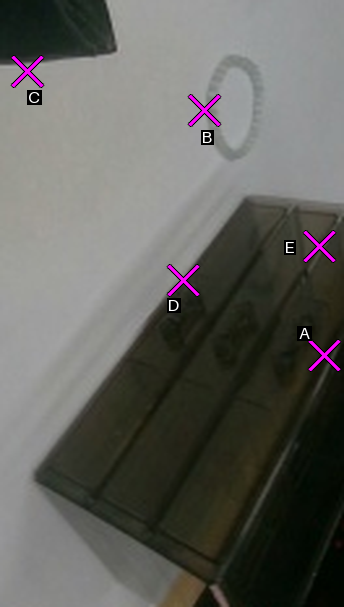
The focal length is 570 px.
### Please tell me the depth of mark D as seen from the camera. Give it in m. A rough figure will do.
0.35 m.

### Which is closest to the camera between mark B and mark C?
Mark C.

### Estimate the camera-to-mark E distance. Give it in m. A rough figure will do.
0.34 m.

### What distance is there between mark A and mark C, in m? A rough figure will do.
0.19 m.

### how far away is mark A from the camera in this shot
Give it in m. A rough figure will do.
0.28 m.

